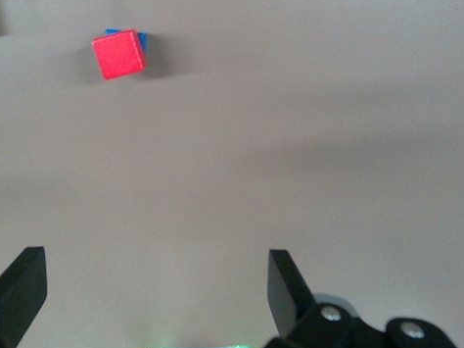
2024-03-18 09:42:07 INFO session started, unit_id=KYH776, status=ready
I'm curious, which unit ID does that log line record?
The log line records the unit ID KYH776.
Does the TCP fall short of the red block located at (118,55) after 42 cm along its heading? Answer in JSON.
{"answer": false}
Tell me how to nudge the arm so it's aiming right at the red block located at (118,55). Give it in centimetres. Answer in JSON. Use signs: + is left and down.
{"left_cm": 6.5, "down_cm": -10.3}
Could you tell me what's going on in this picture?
A camera looks down on a plain, pale grey surface with a red block and something blue just behind it near the top left, while dark gripper fingers poke in at the bottom.
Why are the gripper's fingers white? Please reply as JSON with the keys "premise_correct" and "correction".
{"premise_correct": false, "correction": "The gripper's fingers are black, not white."}
